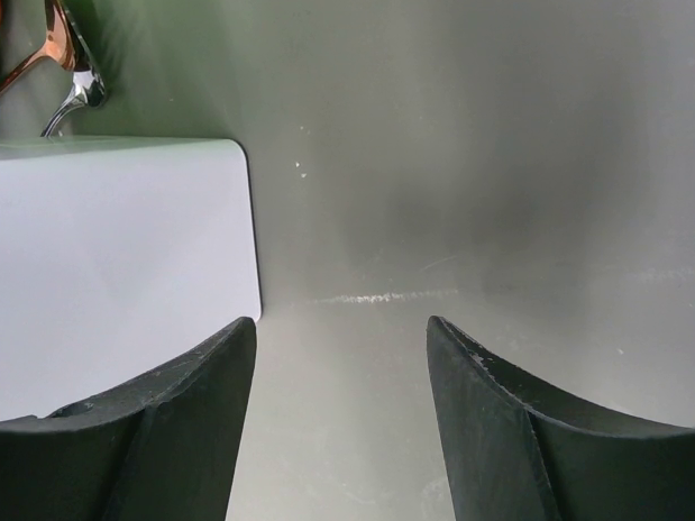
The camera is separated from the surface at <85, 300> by 14.3cm.
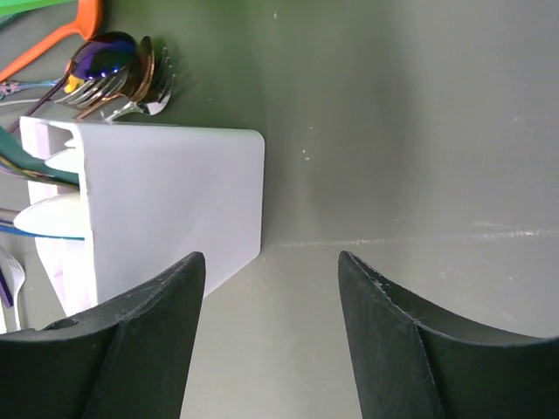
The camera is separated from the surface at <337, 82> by 20.0cm.
